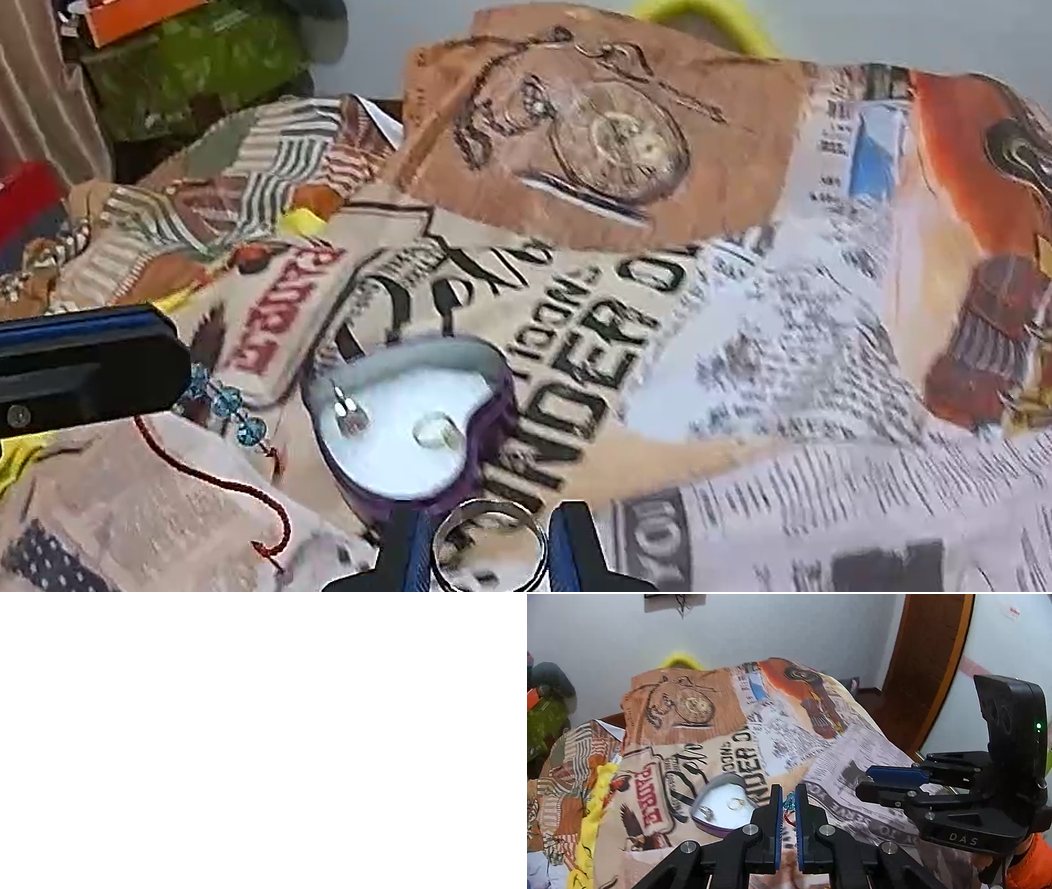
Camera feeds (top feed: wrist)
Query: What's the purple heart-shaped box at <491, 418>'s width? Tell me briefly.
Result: Just about 3.7 inches.
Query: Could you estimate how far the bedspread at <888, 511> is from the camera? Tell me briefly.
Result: 9.4 inches from the camera.
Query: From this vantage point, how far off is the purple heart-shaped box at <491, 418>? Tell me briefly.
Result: Around 12.5 inches.
